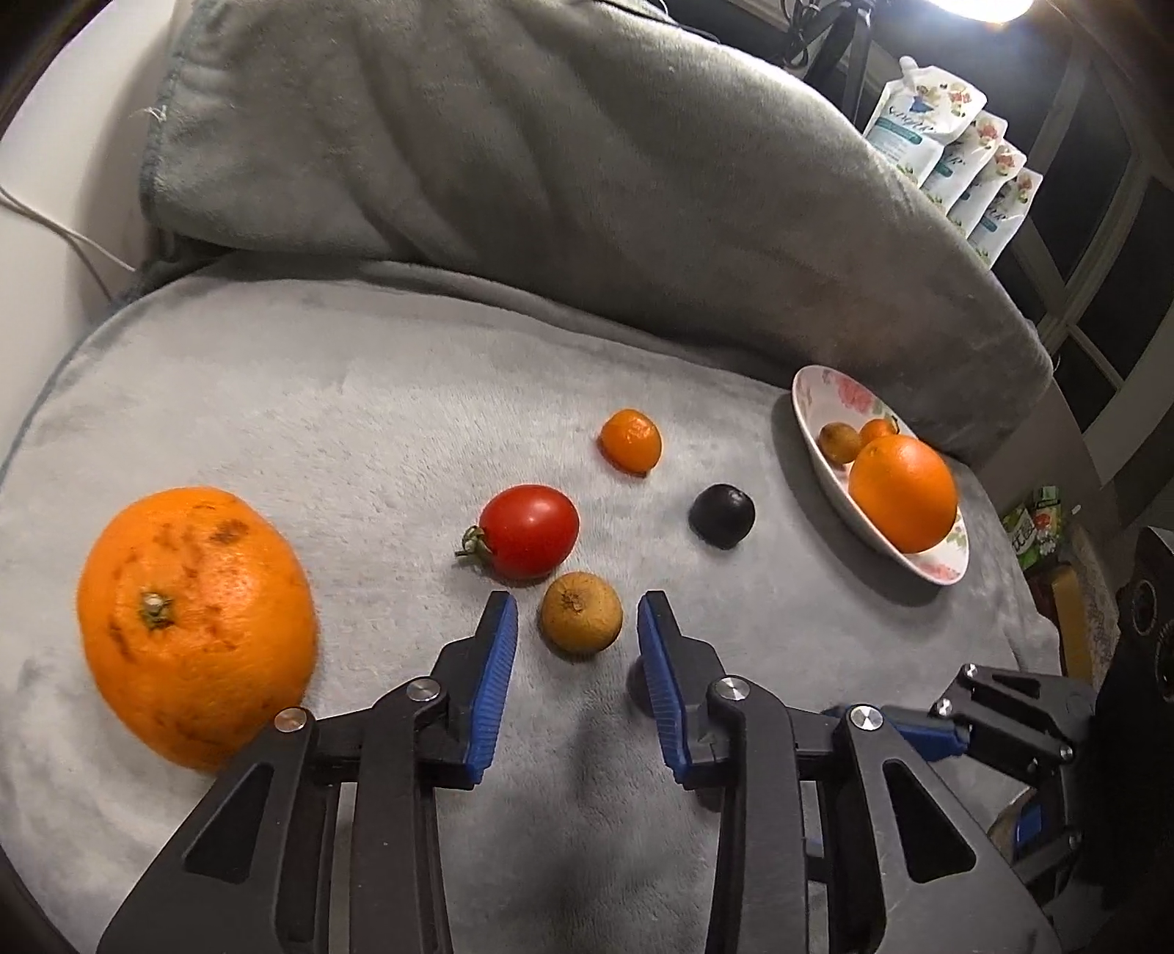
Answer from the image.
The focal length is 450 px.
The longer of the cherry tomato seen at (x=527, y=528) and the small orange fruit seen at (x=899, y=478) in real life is the small orange fruit.
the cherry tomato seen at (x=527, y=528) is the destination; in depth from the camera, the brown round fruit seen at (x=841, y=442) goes closer
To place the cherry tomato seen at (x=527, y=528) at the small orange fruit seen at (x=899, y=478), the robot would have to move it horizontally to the right in the image.
